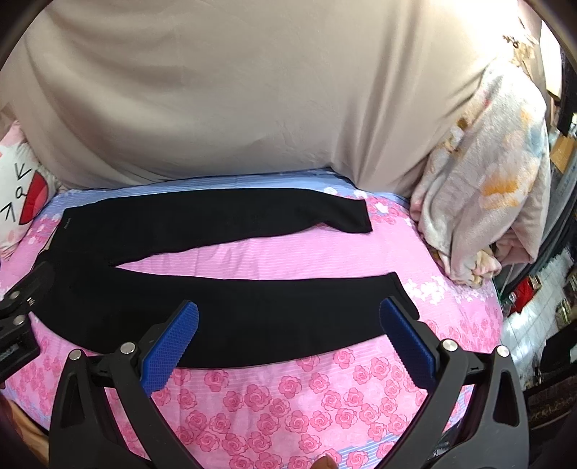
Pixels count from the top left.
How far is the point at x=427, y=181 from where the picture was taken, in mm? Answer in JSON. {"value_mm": 489}
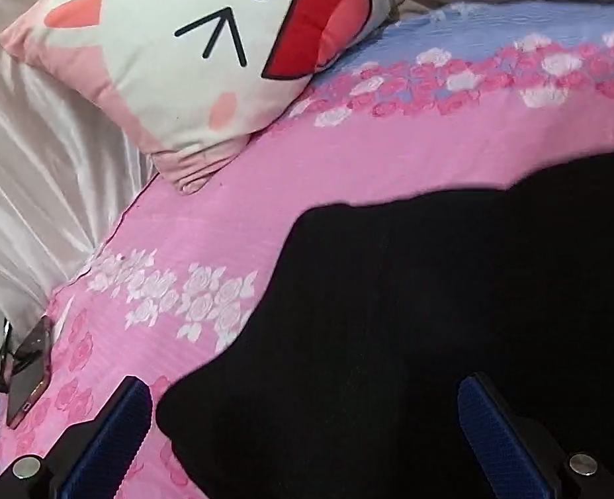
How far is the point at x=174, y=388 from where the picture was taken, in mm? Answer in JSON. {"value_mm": 215}
